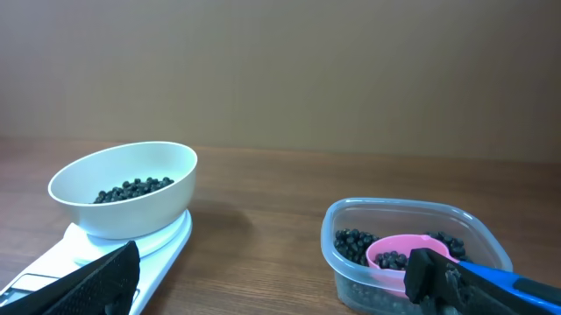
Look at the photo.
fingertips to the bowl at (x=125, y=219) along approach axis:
168 millimeters
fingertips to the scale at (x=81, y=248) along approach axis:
176 millimeters
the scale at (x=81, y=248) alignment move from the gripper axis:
left by 226 millimeters / down by 158 millimeters
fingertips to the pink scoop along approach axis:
166 millimeters
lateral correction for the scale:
left
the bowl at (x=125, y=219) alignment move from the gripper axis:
left by 160 millimeters / down by 110 millimeters
